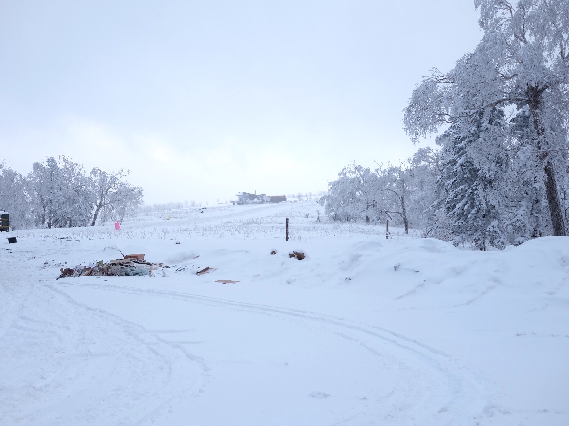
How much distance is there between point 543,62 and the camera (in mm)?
8894

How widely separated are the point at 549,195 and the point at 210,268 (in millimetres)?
11511

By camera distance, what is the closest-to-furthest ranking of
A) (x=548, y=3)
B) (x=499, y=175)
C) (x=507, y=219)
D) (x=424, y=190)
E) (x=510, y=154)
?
(x=548, y=3), (x=510, y=154), (x=499, y=175), (x=507, y=219), (x=424, y=190)

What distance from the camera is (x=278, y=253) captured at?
10408 millimetres

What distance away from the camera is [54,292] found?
25.0ft

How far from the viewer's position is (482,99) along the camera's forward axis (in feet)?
32.9

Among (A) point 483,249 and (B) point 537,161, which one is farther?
(A) point 483,249

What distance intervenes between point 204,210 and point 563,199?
58439 mm

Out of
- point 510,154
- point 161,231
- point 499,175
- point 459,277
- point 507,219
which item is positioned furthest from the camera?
point 161,231

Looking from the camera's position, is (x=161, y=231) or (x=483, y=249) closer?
(x=483, y=249)

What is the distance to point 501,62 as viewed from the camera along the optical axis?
30.6 feet

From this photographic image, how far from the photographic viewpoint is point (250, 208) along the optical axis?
62.3 meters

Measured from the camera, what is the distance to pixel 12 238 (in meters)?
16.4

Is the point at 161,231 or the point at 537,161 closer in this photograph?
the point at 537,161

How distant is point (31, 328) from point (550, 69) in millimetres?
14110

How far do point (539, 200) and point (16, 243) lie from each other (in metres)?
27.0

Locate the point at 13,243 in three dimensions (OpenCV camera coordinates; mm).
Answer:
(-14435, 1631, 16224)

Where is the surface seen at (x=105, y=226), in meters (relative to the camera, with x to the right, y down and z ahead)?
(-20.20, 1.50, 34.21)

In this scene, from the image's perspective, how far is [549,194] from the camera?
9883mm

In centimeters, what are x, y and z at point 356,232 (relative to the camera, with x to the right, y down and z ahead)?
(527, 143, 2214)

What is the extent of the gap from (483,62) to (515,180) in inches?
295

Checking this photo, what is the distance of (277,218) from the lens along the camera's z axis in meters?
43.8

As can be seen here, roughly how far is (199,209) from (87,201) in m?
33.0
